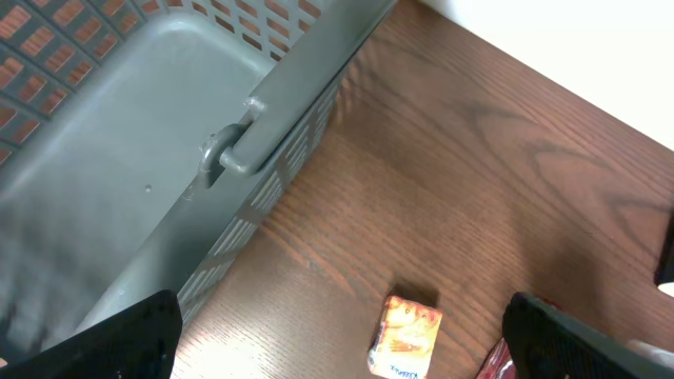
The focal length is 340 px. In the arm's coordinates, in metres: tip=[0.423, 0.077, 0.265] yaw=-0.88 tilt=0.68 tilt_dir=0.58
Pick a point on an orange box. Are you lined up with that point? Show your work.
Orange box: at (405, 336)
Going straight down, the gripper lands at: (315, 279)
Error right in the picture ≈ 0.086 m
Error up in the picture ≈ -0.052 m
Picture right, in the arm's axes = (cos(yaw), sin(yaw)) = (cos(-0.88), sin(-0.88)) = (0.637, -0.771)
Picture up, in the arm's axes = (-sin(yaw), cos(yaw)) = (0.771, 0.637)
Move = error right × picture right + error up × picture up = 0.086 × (0.637, -0.771) + (-0.052) × (0.771, 0.637) = (0.015, -0.099) m
New position = tip + move = (0.423, 0.077) + (0.015, -0.099) = (0.438, -0.022) m
Length of the move = √(0.015² + (-0.099)²) = 0.100 m
Lined up (within 0.02 m)? 0.100 ≥ 0.02, so no
